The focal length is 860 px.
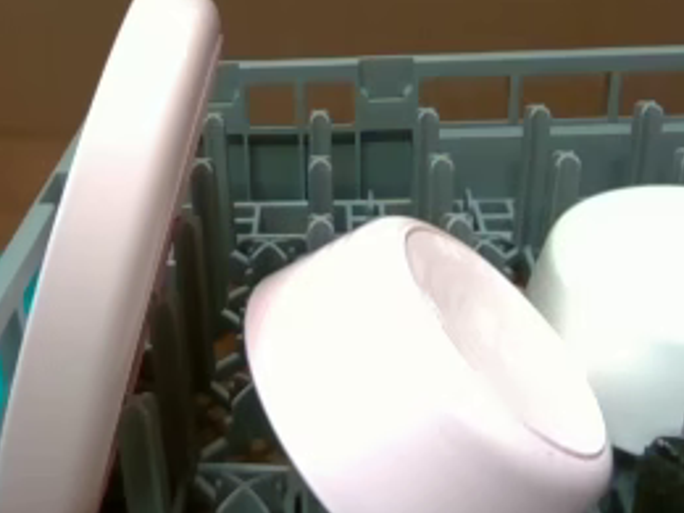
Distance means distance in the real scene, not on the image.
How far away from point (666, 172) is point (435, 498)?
31.2 cm

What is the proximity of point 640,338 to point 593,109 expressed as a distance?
247mm

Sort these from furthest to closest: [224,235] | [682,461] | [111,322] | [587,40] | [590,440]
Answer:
[587,40] → [224,235] → [590,440] → [111,322] → [682,461]

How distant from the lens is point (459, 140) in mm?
471

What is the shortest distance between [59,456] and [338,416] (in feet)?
0.249

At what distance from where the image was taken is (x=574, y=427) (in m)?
0.247

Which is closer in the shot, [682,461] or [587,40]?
[682,461]

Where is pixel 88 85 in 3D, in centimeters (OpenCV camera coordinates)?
(-19.0, -12.7, 61.1)

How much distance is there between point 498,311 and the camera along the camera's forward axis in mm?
272

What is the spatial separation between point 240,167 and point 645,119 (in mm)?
214

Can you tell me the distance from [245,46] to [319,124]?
158 millimetres

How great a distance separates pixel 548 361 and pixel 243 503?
0.361 ft

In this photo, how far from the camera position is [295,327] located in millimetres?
240

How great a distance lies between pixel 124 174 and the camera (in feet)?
0.554

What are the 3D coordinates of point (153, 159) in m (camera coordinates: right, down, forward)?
(-0.039, -0.020, 0.171)

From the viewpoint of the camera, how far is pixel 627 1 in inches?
22.10

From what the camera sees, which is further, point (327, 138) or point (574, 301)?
point (327, 138)

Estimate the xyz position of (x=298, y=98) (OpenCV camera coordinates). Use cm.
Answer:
(-2.4, -8.6, 46.0)

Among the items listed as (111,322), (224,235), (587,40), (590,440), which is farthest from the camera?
(587,40)

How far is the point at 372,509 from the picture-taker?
21.8cm

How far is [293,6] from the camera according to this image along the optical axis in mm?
572

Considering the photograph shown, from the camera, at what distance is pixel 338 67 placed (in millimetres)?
456

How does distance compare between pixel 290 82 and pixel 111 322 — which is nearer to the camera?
pixel 111 322
